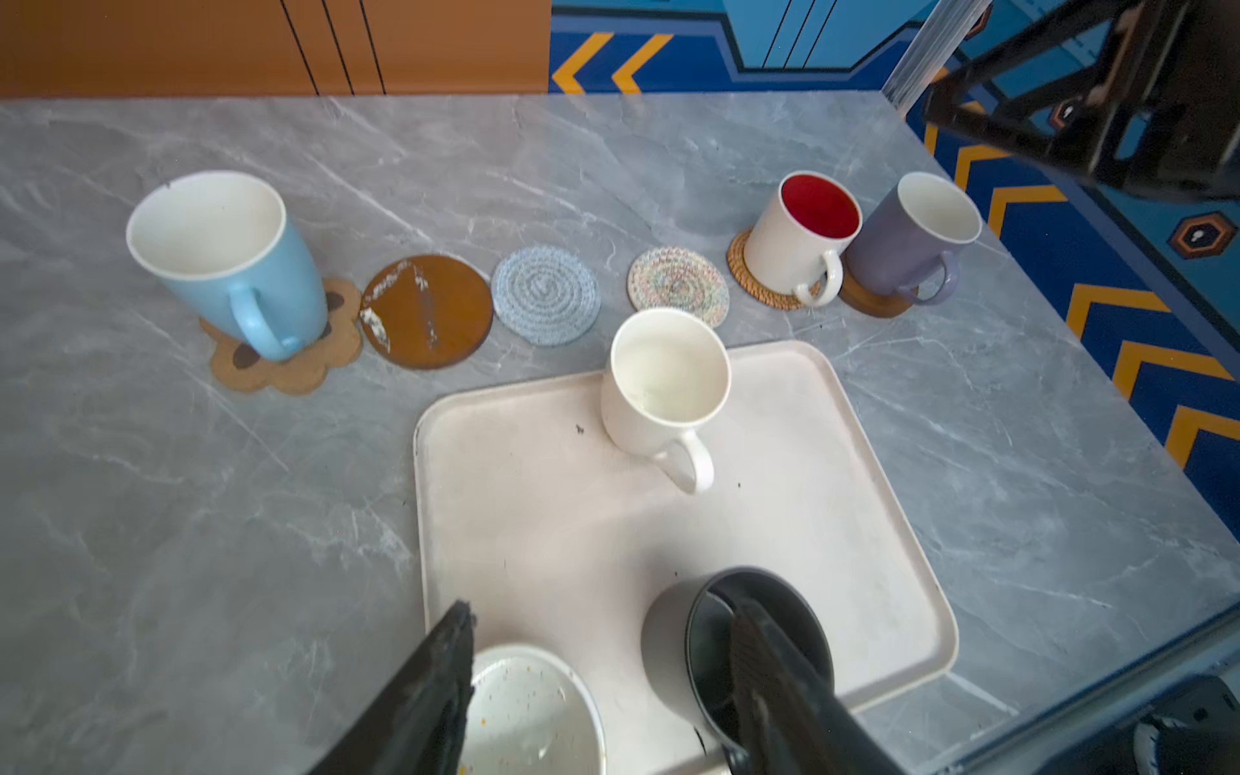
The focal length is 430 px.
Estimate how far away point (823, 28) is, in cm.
61.9
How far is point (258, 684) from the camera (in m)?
0.264
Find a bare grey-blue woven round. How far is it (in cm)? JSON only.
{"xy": [544, 296], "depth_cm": 41.2}
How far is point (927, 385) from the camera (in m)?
0.449
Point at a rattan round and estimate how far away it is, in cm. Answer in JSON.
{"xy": [742, 270], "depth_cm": 47.0}
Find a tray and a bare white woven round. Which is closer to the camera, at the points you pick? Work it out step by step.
Tray: pixel (537, 524), depth: about 32.6 cm
Bare white woven round: pixel (677, 285), depth: about 44.6 cm
Compare the depths: 32.6 < 44.6
Closer to the camera: tray
